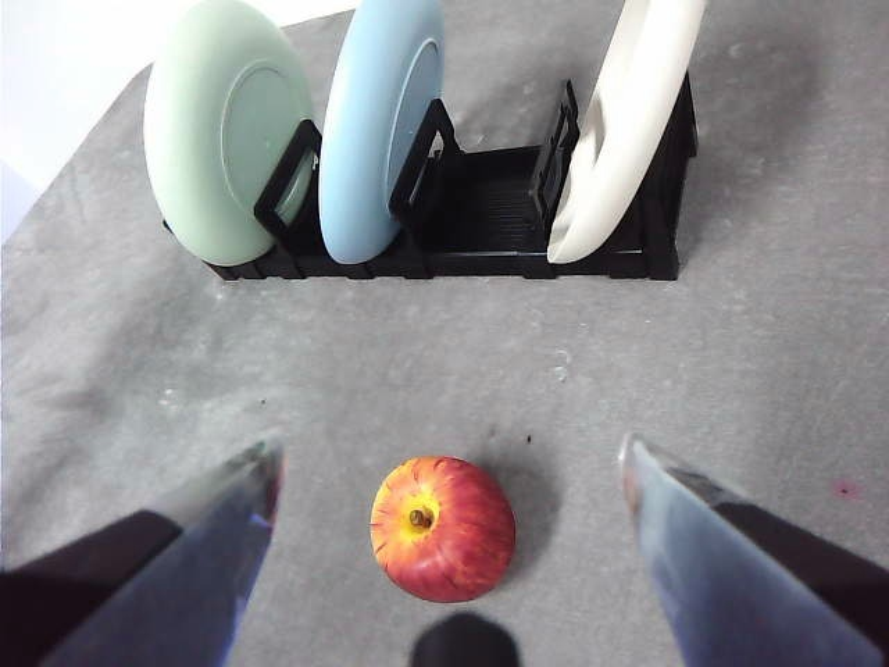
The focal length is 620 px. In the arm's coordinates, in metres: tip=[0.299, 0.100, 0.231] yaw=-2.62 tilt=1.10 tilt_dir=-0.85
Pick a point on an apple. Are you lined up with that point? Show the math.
Apple: at (442, 527)
Where the gripper would land if lowered straight down: below the picture
Error right in the picture ≈ -0.063 m
Error up in the picture ≈ 0.051 m
Picture right, in the arm's axes = (cos(yaw), sin(yaw)) = (cos(-2.62), sin(-2.62)) = (-0.867, -0.498)
Picture up, in the arm's axes = (-sin(yaw), cos(yaw)) = (0.498, -0.867)
Move = error right × picture right + error up × picture up = -0.063 × (-0.867, -0.498) + 0.051 × (0.498, -0.867) = (0.080, -0.013) m
Goal = tip + move = (0.299, 0.100) + (0.080, -0.013) = (0.379, 0.087) m
Length of the move = √(0.080² + (-0.013)²) = 0.081 m
Lined up (within 0.02 m)? 0.081 ≥ 0.02, so no
